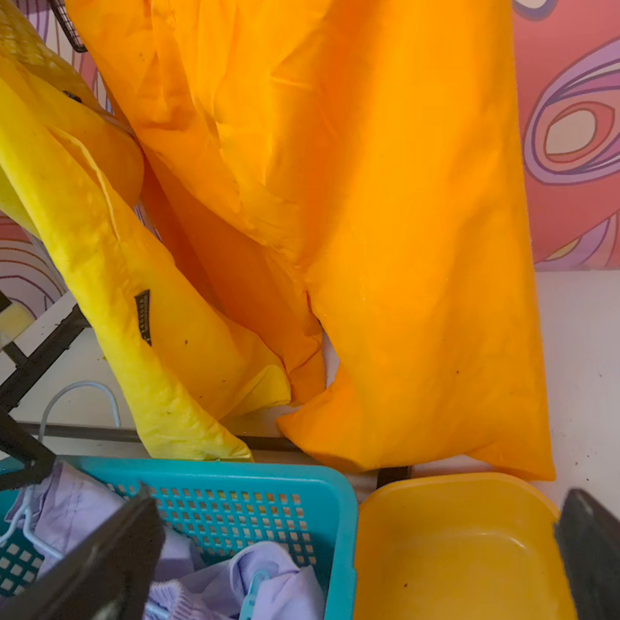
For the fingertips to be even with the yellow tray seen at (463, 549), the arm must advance 15.5 cm.
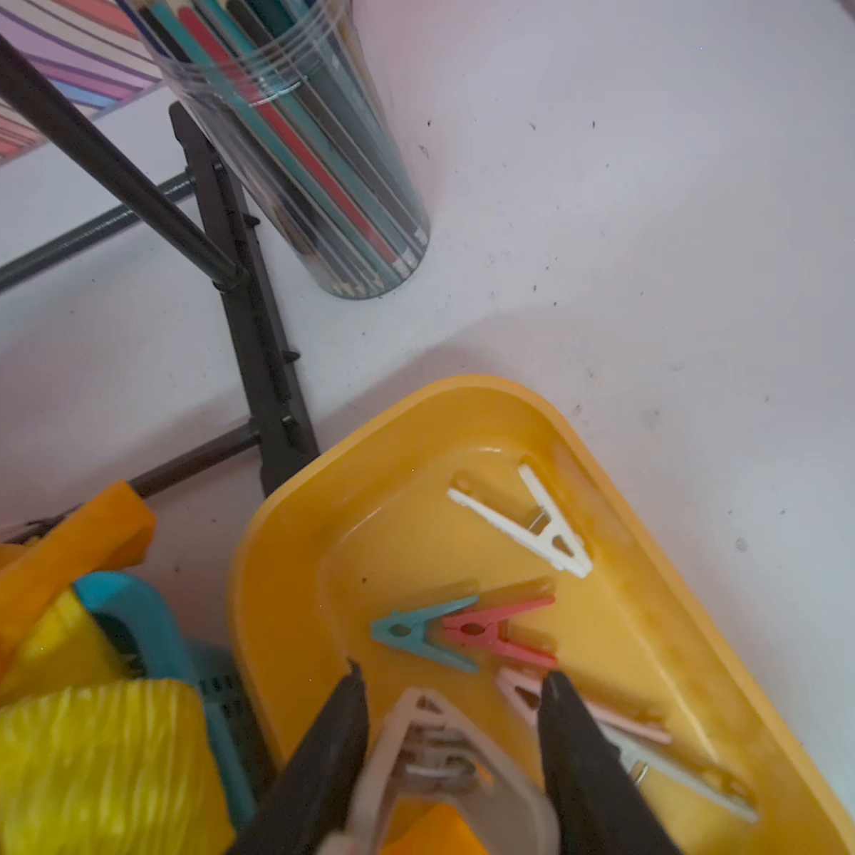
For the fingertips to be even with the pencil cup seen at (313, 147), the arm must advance 17.1 cm.
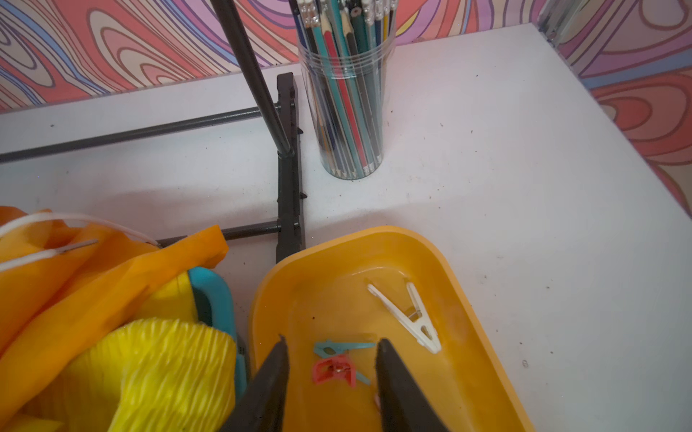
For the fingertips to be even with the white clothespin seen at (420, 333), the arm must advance 9.2 cm.
